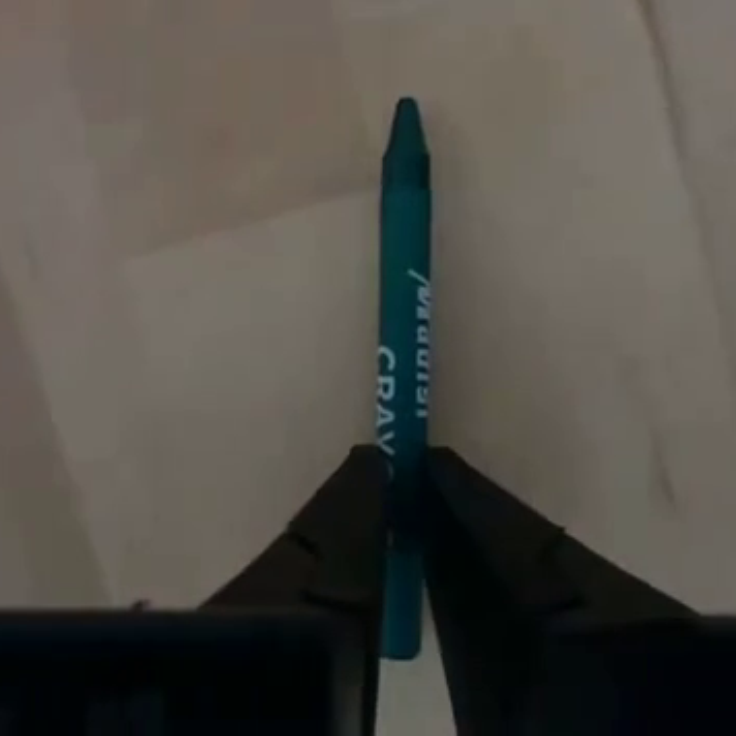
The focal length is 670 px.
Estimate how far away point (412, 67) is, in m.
0.099
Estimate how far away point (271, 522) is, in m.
0.106
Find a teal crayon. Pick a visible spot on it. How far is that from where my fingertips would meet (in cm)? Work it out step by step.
Where the fingertips would meet: at (415, 487), depth ~ 11.0 cm
Teal crayon: at (406, 166), depth ~ 9.4 cm
Ahead = object depth - fingertip depth = 9.4 - 11.0 = -1.6 cm
Right of the fingertips ~ -0.3 cm
Down from the fingertips ~ -4.8 cm
Distance = sqrt(ahead**2 + right**2 + down**2) = sqrt((-1.6)**2 + (-0.3)**2 + (-4.8)**2) = 5.1 cm
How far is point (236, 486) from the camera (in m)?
0.106
